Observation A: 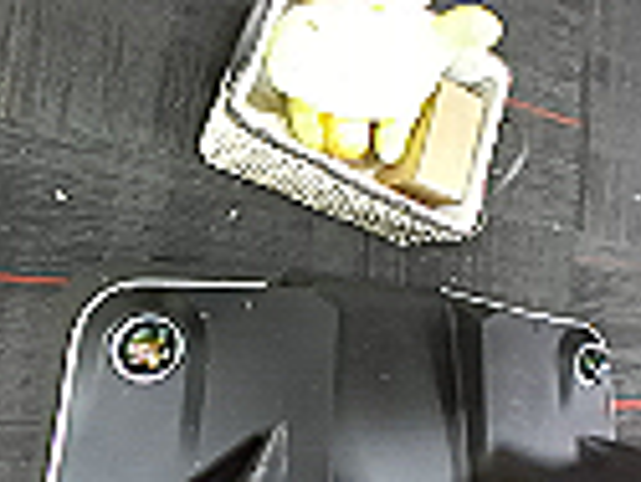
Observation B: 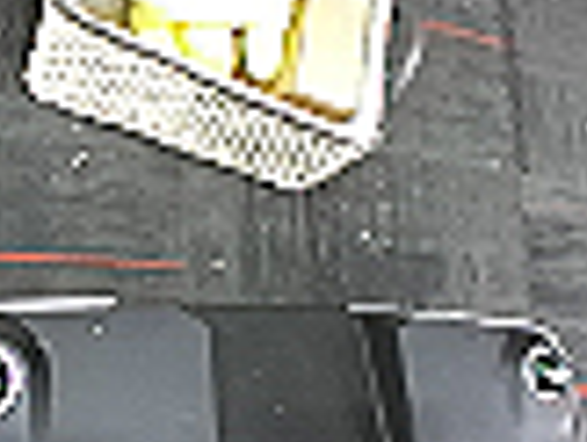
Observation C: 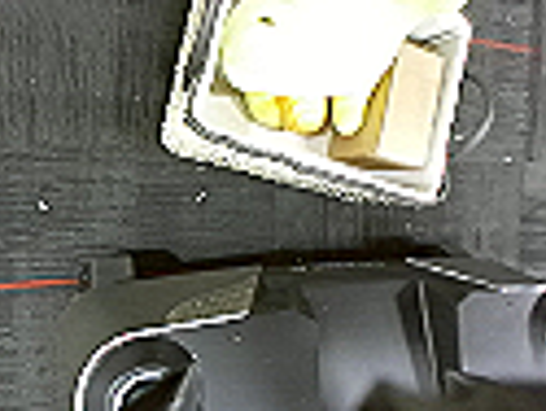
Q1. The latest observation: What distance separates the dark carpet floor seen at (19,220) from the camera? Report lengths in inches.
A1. 20.0 inches

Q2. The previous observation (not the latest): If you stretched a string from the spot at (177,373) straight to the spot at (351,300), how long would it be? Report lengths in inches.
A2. 18.2 inches

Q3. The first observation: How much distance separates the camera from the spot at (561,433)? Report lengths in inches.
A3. 21.7 inches

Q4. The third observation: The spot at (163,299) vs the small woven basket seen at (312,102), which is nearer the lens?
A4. the spot at (163,299)

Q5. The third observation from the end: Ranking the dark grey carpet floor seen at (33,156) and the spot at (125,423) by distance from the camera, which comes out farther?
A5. the dark grey carpet floor seen at (33,156)

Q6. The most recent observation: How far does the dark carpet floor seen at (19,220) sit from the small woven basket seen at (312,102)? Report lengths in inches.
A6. 17.2 inches

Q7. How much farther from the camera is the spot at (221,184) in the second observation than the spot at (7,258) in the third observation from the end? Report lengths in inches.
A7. 11.4 inches

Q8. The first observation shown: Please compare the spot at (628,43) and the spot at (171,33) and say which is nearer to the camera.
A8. the spot at (171,33)

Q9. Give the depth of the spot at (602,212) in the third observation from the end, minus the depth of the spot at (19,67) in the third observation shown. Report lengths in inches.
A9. 21.6 inches

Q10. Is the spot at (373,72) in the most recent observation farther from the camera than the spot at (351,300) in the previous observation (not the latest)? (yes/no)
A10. no

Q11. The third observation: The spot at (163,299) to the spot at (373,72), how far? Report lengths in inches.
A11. 15.0 inches

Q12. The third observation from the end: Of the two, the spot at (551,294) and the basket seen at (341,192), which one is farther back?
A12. the spot at (551,294)

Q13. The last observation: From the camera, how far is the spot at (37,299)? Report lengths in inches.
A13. 20.5 inches

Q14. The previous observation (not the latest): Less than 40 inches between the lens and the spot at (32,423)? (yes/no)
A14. yes

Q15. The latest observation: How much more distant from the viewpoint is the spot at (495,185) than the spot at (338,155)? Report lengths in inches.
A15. 10.1 inches

